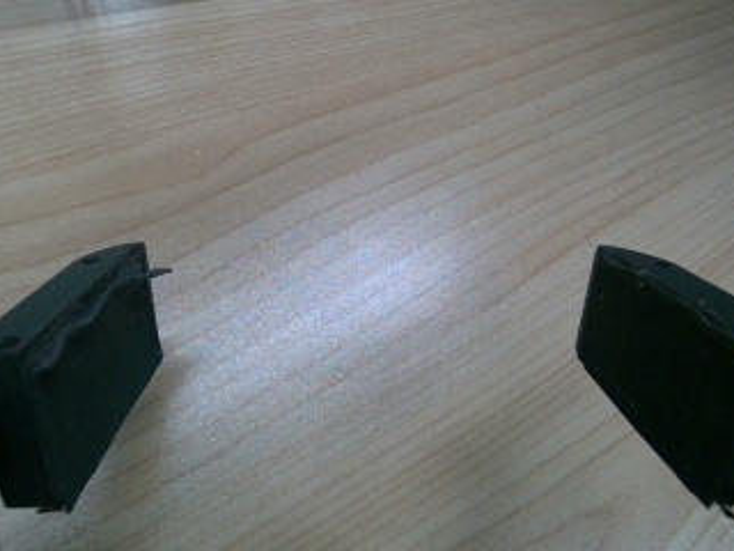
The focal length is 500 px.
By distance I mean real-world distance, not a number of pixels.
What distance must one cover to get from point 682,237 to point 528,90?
73mm

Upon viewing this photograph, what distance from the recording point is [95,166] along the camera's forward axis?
0.128m

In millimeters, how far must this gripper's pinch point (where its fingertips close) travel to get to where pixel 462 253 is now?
40

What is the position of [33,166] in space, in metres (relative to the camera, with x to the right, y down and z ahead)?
(-0.086, -0.028, 0.123)

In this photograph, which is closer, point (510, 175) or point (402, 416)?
point (402, 416)

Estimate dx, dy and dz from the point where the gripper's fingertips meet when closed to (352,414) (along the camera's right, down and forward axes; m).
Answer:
(-0.007, 0.030, 0.003)

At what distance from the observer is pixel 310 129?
0.151 m

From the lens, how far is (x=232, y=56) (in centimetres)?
15.8

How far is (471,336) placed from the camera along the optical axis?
13.2cm

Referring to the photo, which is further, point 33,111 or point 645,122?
point 645,122

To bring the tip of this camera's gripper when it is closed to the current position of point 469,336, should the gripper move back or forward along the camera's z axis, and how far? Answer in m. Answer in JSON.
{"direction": "forward", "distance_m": 0.020}

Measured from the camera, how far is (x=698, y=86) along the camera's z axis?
0.701 feet

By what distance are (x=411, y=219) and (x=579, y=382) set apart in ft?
0.205

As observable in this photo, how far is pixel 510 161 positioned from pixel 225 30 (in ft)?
0.339

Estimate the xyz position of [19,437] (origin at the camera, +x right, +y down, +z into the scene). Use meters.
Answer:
(-0.045, 0.021, 0.062)

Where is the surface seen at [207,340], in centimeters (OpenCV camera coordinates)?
(-3.7, 1.5, 11.4)

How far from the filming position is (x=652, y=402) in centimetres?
8.1

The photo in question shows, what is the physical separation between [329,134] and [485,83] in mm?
66

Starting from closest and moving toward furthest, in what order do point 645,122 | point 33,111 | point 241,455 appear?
point 241,455, point 33,111, point 645,122

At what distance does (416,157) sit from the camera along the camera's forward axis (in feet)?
0.513

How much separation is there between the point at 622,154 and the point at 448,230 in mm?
81

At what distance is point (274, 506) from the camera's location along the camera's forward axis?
0.102m

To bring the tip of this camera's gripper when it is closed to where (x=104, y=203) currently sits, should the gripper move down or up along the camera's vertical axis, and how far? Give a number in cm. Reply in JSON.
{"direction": "up", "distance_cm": 2.1}

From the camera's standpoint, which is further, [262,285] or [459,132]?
[459,132]

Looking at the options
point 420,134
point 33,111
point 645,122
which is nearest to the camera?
point 33,111

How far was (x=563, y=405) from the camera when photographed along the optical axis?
12.9 cm
